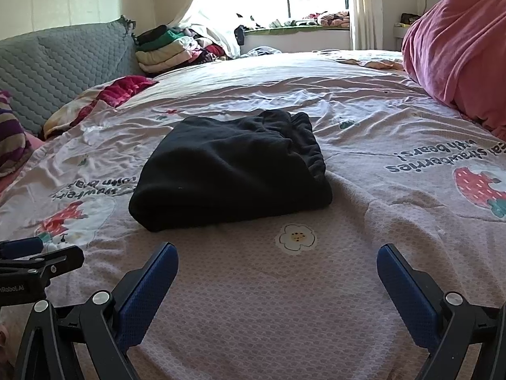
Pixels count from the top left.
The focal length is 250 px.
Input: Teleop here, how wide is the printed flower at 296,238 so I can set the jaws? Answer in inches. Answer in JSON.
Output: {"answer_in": 1.4}
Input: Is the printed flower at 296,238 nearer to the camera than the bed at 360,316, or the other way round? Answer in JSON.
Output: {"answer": "bed"}
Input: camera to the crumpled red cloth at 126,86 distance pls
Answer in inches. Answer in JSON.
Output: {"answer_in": 40.5}
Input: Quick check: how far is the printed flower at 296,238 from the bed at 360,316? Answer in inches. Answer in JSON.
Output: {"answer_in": 3.4}
